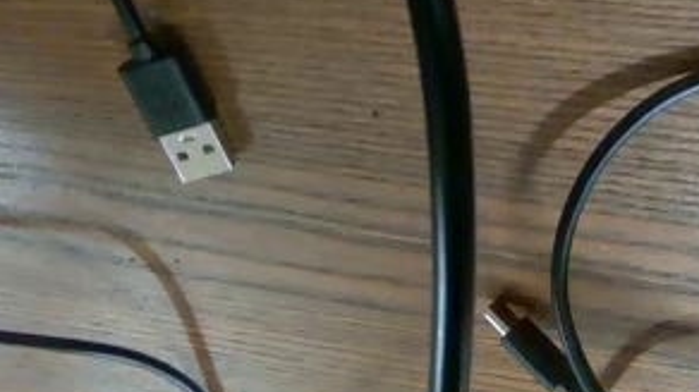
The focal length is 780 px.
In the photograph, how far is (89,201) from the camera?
20.1 cm

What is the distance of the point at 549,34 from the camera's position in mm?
137

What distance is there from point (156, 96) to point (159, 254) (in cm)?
5.2

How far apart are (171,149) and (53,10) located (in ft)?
0.12

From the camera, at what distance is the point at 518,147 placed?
0.15m

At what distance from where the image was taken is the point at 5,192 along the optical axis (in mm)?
209

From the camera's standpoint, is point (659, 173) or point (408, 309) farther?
point (408, 309)

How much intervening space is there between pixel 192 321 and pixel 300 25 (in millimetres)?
95

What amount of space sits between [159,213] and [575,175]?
0.10 meters

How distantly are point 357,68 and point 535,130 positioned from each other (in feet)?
0.12

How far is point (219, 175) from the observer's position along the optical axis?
18.3cm

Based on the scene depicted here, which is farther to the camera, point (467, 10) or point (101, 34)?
point (101, 34)

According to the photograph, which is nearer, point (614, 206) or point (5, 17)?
point (614, 206)

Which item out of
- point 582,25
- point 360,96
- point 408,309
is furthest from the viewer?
point 408,309

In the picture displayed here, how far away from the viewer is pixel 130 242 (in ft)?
0.67

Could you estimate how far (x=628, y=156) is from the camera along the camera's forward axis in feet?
0.47

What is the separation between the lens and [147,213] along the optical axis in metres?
0.20

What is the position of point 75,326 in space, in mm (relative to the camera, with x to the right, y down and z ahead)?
(-76, 36, 231)

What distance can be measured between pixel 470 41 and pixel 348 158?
0.04 meters

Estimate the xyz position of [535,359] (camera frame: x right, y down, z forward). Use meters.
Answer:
(0.042, 0.037, 0.173)

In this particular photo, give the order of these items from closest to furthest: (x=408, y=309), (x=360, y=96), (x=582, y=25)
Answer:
(x=582, y=25) < (x=360, y=96) < (x=408, y=309)

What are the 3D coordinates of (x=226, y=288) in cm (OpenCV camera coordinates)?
(-3.0, 2.3, 20.2)

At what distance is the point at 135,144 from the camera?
185mm
